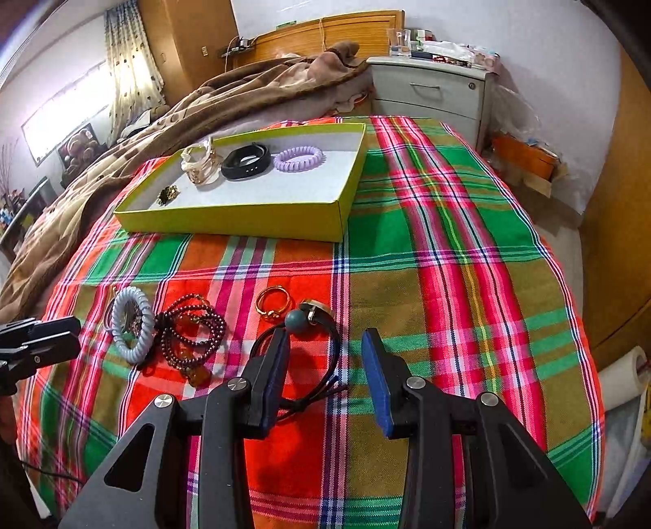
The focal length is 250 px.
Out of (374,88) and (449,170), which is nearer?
(449,170)

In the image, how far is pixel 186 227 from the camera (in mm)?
196

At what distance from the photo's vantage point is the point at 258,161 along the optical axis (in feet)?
0.78

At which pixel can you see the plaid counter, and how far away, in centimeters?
[448,252], 15.2 centimeters

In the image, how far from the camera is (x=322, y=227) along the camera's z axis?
0.526 feet

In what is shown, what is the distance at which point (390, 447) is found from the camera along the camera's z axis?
9.1 centimetres

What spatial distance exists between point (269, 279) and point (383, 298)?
0.07 m

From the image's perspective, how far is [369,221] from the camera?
18.0 cm

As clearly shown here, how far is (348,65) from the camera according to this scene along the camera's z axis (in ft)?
2.21

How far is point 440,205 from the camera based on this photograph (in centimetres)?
18.0

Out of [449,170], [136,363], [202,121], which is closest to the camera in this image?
[136,363]

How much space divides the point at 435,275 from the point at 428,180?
0.11 meters

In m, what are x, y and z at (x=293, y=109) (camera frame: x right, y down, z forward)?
(-0.083, -0.451, 0.579)

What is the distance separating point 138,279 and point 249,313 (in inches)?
5.01

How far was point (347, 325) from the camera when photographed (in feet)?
0.44

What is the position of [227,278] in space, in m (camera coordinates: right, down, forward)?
(-0.067, 0.004, 0.165)

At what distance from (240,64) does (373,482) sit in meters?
2.25

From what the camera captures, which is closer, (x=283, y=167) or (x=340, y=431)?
(x=340, y=431)
